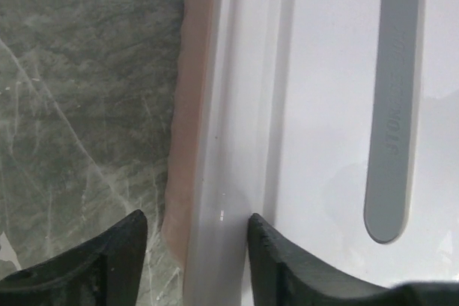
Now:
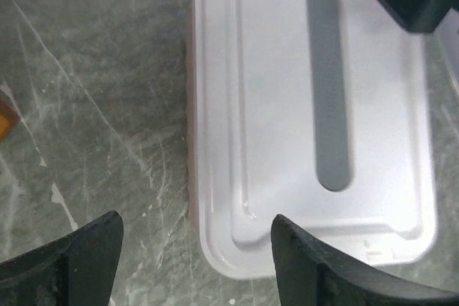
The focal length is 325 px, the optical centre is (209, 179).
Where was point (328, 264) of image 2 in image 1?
on the gripper
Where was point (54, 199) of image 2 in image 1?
[2, 256]
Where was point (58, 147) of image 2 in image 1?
[11, 182]
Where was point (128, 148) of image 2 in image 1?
[111, 186]
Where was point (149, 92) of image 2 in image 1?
[142, 111]
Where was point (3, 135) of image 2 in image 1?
out of view
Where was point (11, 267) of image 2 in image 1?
on the gripper
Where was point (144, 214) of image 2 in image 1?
hidden
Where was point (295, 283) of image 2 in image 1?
on the gripper
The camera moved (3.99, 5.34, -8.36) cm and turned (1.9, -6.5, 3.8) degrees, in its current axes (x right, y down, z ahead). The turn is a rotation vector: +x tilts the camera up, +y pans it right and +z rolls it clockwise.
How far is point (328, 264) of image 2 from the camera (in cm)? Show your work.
Match in image 1: it moves with the camera, so can't triangulate
Estimated depth ≈ 8.7 cm
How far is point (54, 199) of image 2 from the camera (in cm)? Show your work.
Match in image 1: (2, 256)
Lens distortion: small
With the camera's turn undone = (2, 256) rotated by (-1.9, 6.5, -3.8) degrees = (54, 274)
Shift in y = 274 - 199 = 75 px
Pixels from centre = 274 - 179 = 95 px
Depth = (focal length * move down - pixels from centre * move ahead) / shift = (325 * 5.34 - 95 * (-8.36)) / 75 = (1735.5 - (-794.2)) / 75 = 2529.7 / 75 = 33.7 cm
